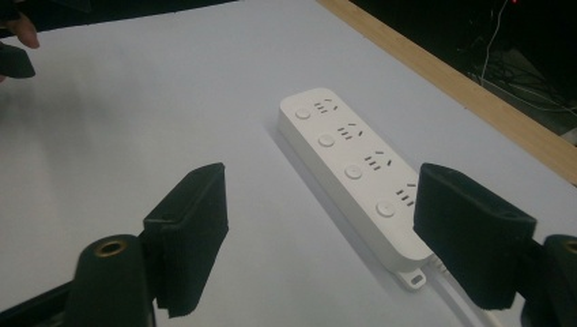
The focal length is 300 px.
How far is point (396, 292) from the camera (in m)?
0.227
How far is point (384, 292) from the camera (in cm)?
22.6
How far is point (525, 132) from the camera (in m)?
0.379
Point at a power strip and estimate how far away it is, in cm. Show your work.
Location: (347, 164)
Edge pixels: (337, 205), (399, 156)
Span in the image = sqrt((399 - 337)^2 + (205 - 156)^2) = 79 px
True span ≈ 7.4 cm
Distance from the camera = focal length * true span / span in the image = 300 * 7.4 / 79 = 28.1 cm
